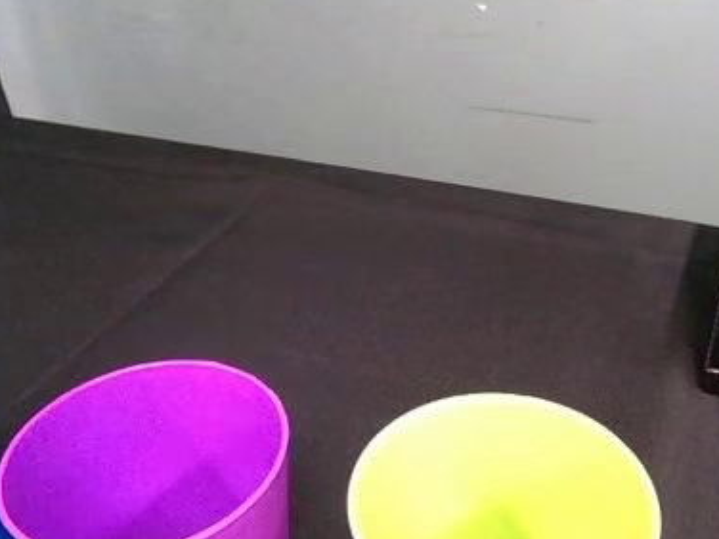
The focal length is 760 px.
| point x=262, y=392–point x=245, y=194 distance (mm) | 303 |
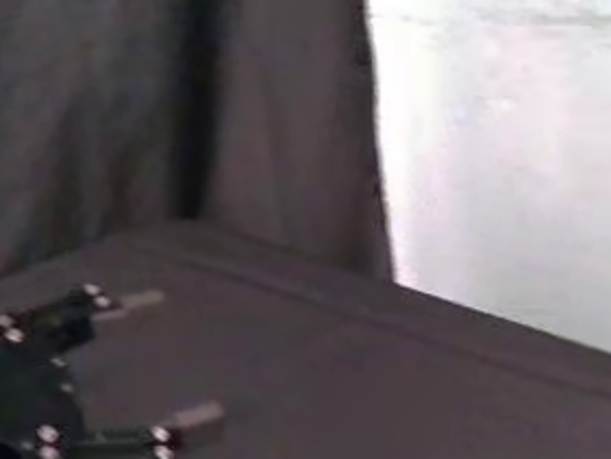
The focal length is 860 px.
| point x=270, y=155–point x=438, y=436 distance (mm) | 509 |
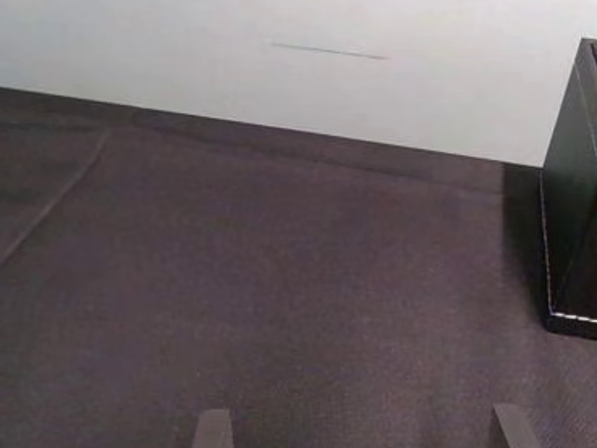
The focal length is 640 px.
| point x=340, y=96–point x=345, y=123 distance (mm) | 33 |
